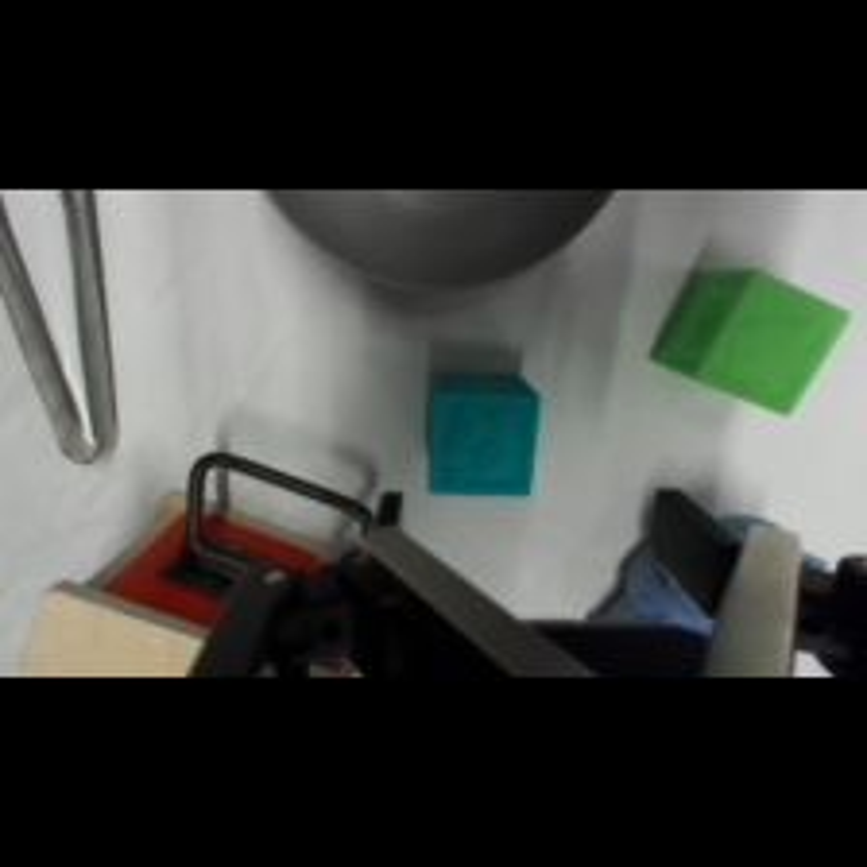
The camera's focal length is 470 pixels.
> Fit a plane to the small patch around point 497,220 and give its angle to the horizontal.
~49 deg
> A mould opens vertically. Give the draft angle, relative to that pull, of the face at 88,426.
~83 deg
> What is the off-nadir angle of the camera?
~17 deg
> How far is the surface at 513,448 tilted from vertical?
~89 deg
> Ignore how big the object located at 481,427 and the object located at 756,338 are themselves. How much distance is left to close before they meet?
~7.5 centimeters
